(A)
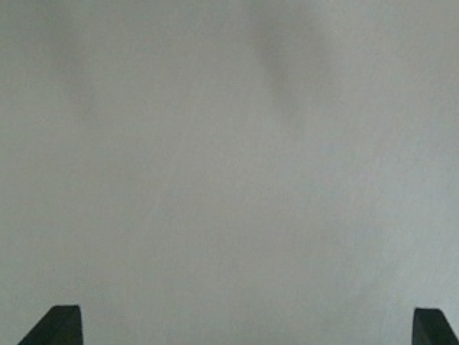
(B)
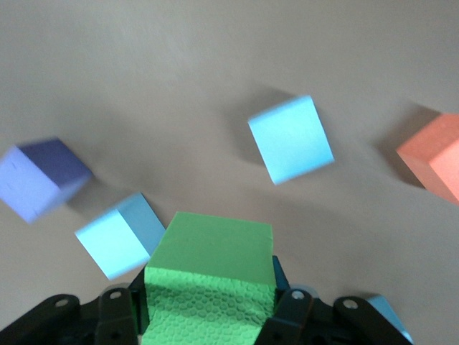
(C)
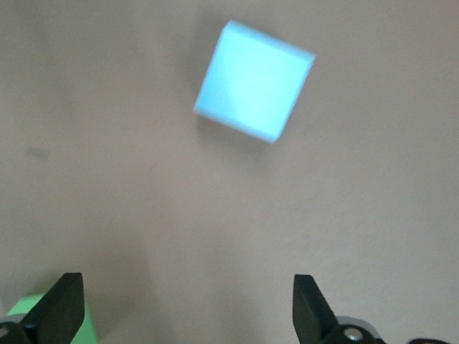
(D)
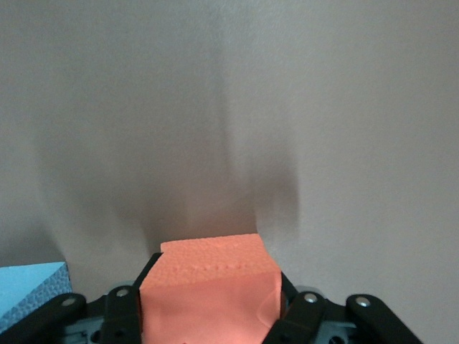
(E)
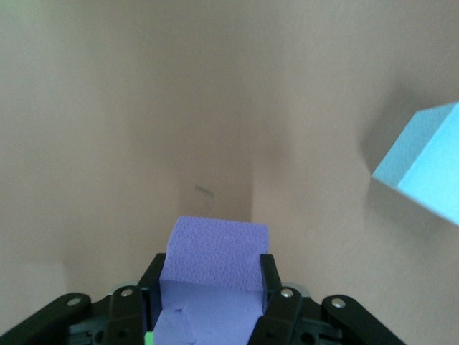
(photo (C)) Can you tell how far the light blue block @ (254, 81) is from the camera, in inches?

9.2

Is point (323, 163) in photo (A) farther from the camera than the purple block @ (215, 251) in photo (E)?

yes

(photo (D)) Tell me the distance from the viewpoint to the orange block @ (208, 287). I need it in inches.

4.5

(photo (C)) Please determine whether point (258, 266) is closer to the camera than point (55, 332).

no

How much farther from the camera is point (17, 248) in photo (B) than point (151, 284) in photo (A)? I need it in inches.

3.0

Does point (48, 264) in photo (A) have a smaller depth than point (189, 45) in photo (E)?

no

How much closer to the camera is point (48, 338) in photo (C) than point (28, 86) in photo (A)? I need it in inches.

6.3

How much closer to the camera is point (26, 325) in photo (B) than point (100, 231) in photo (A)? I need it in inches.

7.9

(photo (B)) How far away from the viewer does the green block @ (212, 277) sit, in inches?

4.7

